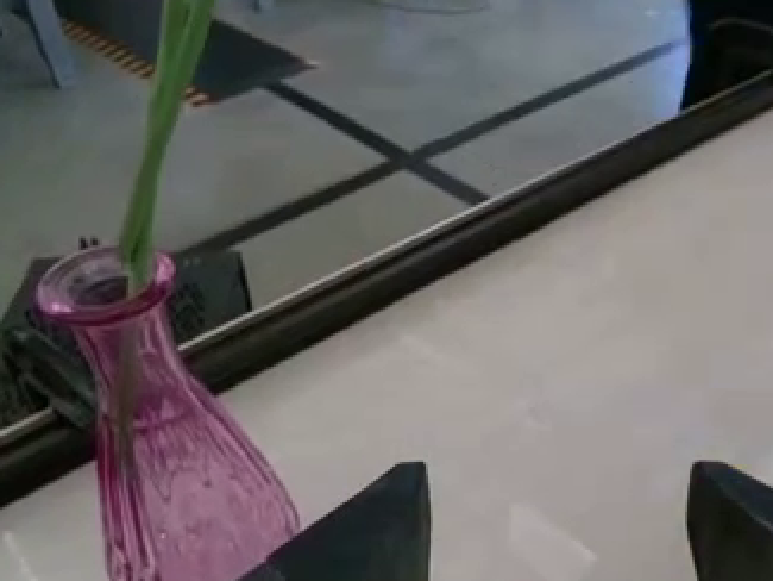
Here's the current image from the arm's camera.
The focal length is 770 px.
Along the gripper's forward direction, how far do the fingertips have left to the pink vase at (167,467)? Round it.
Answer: 12 centimetres
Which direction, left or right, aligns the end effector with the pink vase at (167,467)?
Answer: left
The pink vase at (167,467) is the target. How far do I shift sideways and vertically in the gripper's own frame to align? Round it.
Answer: 11 centimetres to the left, then 6 centimetres down
